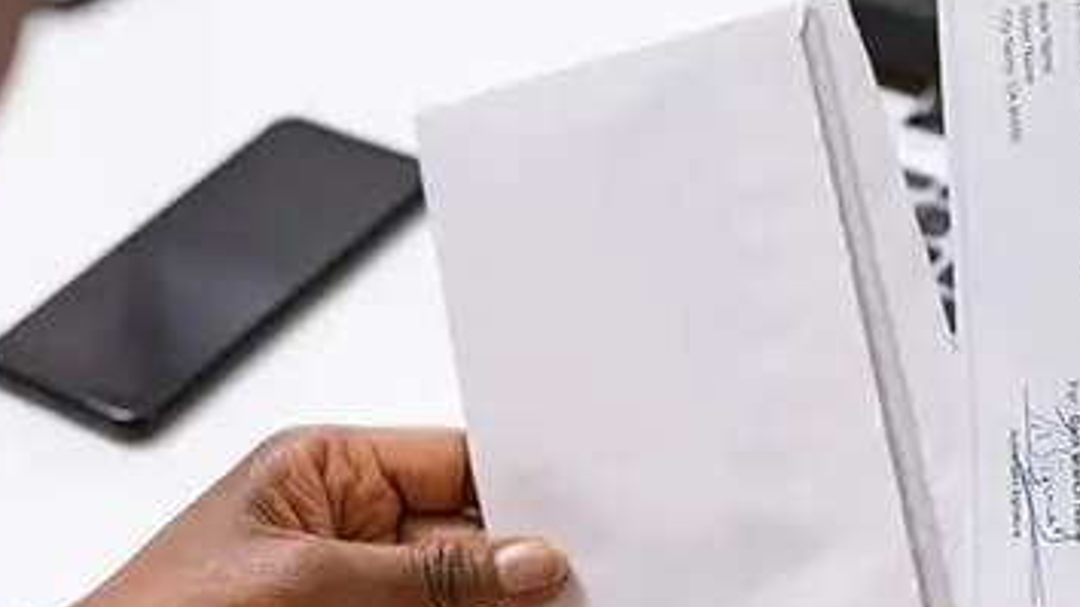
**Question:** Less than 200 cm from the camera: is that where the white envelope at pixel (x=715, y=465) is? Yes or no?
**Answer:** yes

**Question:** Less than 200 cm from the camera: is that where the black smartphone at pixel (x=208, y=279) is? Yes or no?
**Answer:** yes

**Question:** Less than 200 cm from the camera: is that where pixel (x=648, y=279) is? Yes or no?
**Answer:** yes

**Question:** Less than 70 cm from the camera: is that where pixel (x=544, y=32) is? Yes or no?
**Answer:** no

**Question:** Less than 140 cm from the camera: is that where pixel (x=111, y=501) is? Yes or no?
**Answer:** yes

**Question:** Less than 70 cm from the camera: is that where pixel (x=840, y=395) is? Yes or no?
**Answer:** no

